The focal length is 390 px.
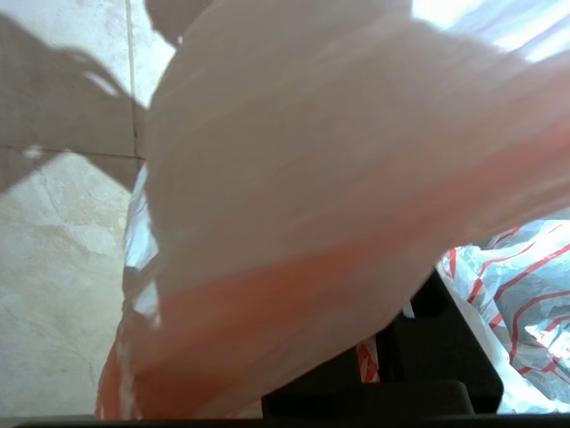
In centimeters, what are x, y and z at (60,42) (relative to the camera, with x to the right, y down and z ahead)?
(-18.2, -14.0, 33.1)

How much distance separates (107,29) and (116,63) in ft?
0.086

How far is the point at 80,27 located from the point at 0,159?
0.143 metres

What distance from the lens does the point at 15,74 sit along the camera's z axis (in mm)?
341

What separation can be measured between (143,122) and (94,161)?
0.062 metres

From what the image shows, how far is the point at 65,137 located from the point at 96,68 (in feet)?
0.228

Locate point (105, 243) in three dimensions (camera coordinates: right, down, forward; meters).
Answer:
(-0.182, 0.030, 0.409)

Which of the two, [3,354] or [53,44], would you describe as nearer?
[53,44]

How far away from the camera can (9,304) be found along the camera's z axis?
1.426ft

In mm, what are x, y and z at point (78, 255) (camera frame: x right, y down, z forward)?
(-212, 43, 414)

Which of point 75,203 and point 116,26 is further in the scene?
point 75,203

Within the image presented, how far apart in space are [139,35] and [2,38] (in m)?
0.106

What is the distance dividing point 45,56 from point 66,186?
0.378ft

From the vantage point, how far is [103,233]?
0.405 m

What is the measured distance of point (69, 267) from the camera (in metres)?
0.419

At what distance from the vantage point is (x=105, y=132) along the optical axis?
0.362 metres

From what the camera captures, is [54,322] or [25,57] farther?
[54,322]

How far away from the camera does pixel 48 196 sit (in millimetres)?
387

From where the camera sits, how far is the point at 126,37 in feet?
1.086

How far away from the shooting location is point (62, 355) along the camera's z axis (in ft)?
1.524

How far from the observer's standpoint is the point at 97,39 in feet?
1.085
